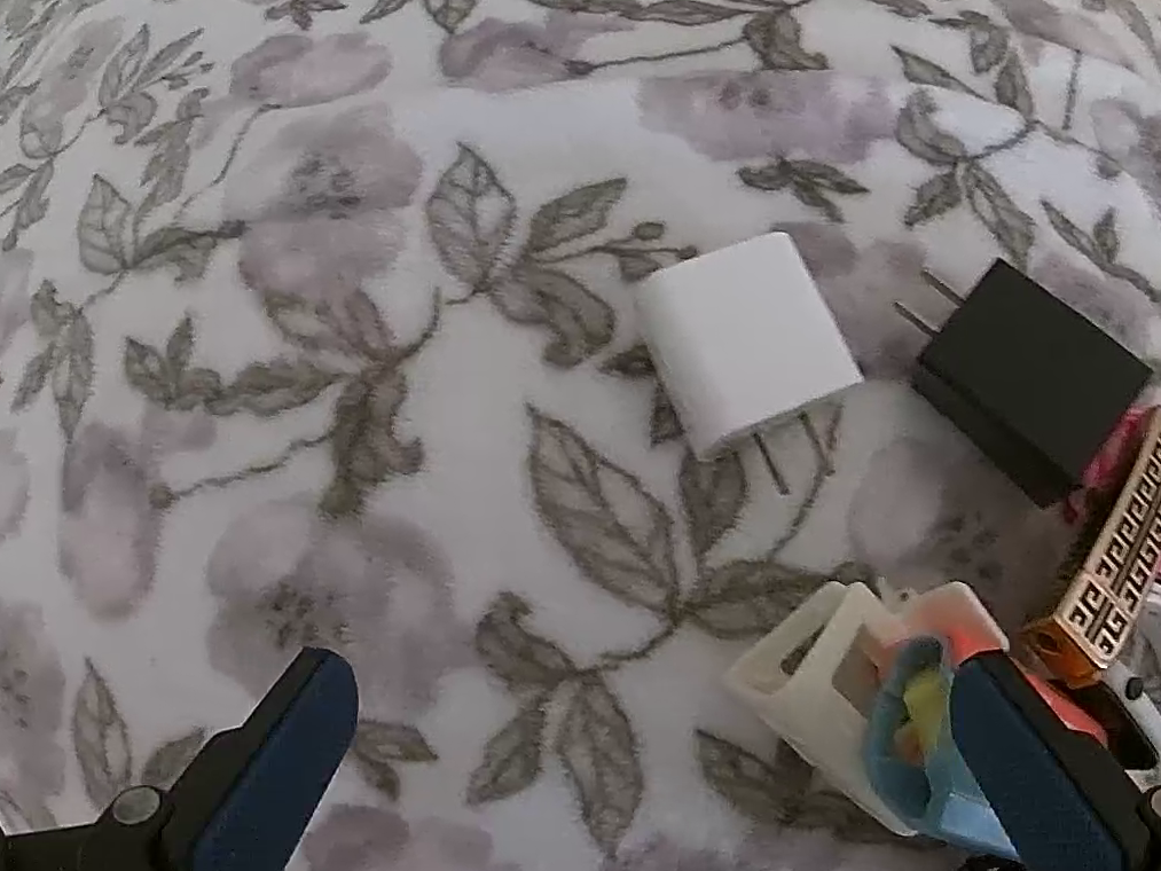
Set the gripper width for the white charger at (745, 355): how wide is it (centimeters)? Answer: 4.2 cm
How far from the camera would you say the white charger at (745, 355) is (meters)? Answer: 0.153 m
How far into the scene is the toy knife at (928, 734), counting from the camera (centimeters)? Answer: 11.9 cm
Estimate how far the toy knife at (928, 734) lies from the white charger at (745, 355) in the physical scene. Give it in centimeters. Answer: 8.8 cm
